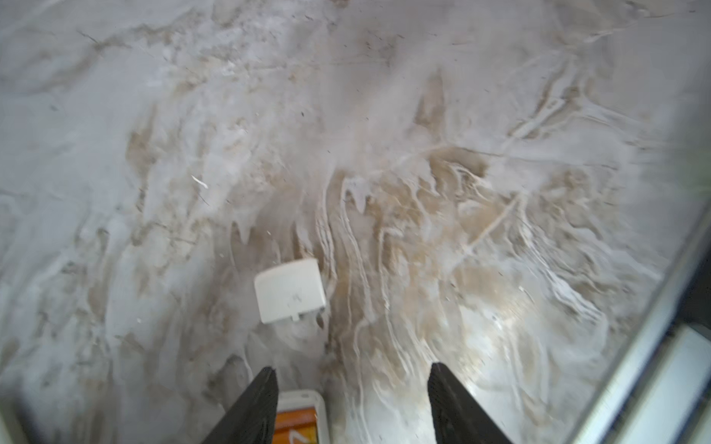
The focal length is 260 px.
the battery cover at (290, 290) depth (inches)	7.3
camera depth of the open remote at (303, 398) (inches)	6.2
distance from camera to point (296, 203) (inches)	8.1
closest to lens, point (235, 194) or point (243, 361)	point (243, 361)
farther target (point (305, 407), point (541, 171))	point (541, 171)
